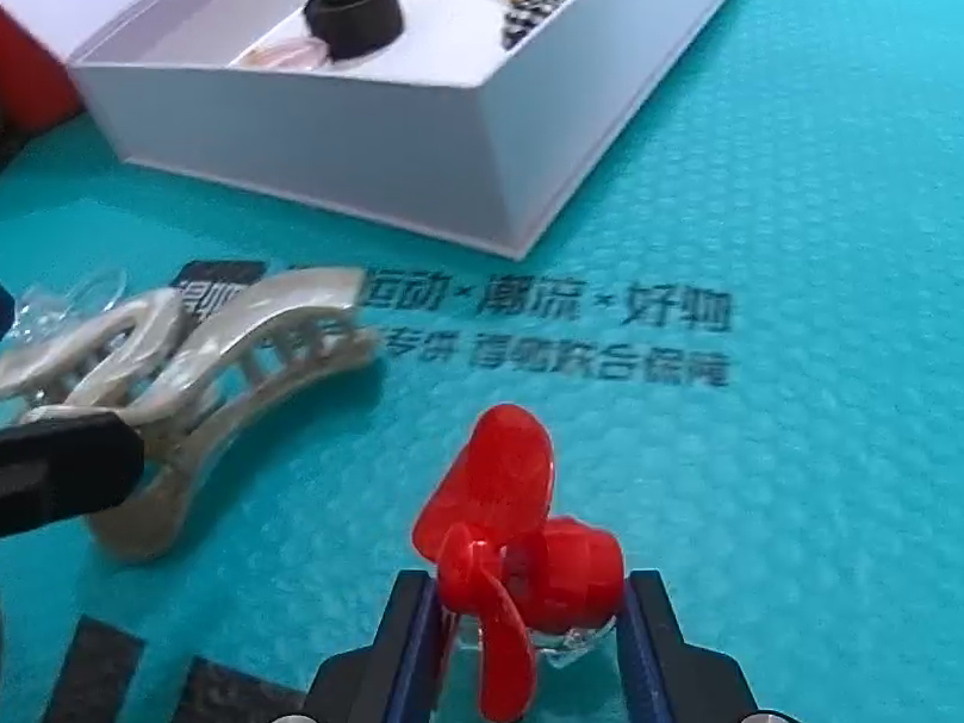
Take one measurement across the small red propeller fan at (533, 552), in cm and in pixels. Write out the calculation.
Real span: about 2.6 cm
Endpoints: (437, 591), (594, 528)
Span in pixels = sqrt((594 - 437)^2 + (591 - 528)^2) = 169 px
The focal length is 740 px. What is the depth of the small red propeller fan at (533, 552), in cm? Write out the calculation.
Distance = focal length * real span / span in pixels = 740 * 2.6 / 169 = 11.4 cm
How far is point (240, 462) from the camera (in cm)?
18.2
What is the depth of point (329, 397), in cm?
19.0
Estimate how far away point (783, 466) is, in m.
0.159
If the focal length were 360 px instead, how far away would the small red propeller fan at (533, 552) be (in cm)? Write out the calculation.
Distance = focal length * real span / span in pixels = 360 * 2.6 / 169 = 5.5 cm
